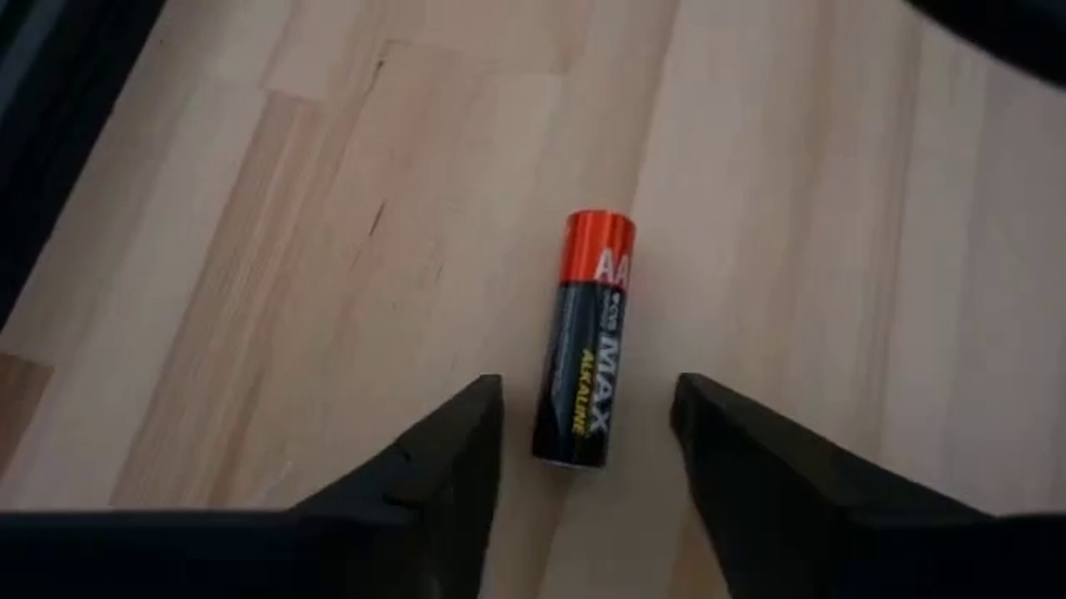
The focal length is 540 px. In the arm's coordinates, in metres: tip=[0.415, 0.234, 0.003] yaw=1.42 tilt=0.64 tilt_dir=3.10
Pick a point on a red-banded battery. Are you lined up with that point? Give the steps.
Red-banded battery: at (587, 338)
Going straight down, the gripper lands at: (586, 398)
Error right in the picture ~ 0.001 m
Error up in the picture ~ 0.009 m
Picture right, in the arm's axes = (cos(yaw), sin(yaw)) = (cos(1.42), sin(1.42)) = (0.150, 0.989)
Picture up, in the arm's axes = (-sin(yaw), cos(yaw)) = (-0.989, 0.150)
Move = error right * picture right + error up * picture up = 0.001 * (0.150, 0.989) + 0.009 * (-0.989, 0.150) = (-0.009, 0.002) m
Target = tip + move = (0.415, 0.234) + (-0.009, 0.002) = (0.406, 0.236) m
Length of the move = sqrt((-0.009)**2 + 0.002**2) = 0.009 m
Lined up (within 0.02 m)? 0.009 < 0.02, so yes
